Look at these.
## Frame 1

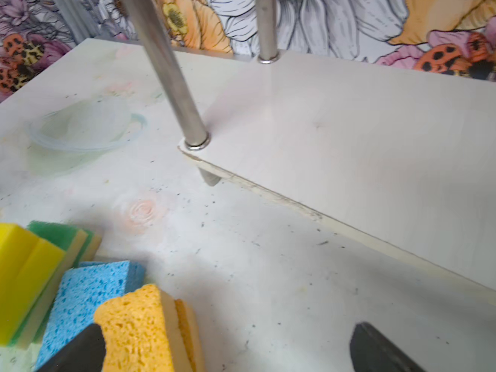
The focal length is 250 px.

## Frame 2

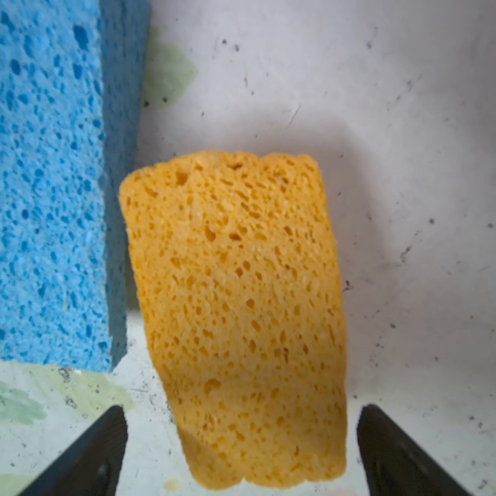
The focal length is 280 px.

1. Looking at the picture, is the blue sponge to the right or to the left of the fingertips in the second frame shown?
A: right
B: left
B
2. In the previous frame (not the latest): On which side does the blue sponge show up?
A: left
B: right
A
